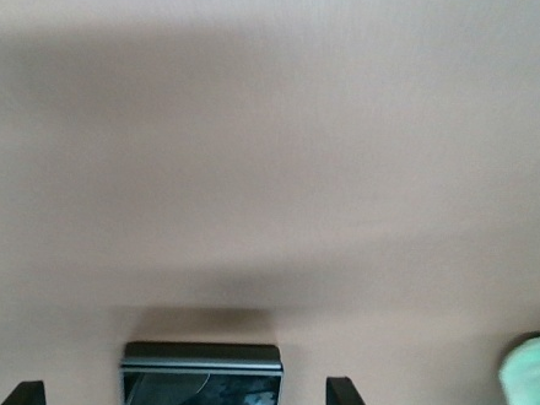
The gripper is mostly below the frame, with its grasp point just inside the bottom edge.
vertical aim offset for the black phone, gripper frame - down 3.0cm
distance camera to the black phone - 21.4cm
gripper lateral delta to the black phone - right 0.3cm
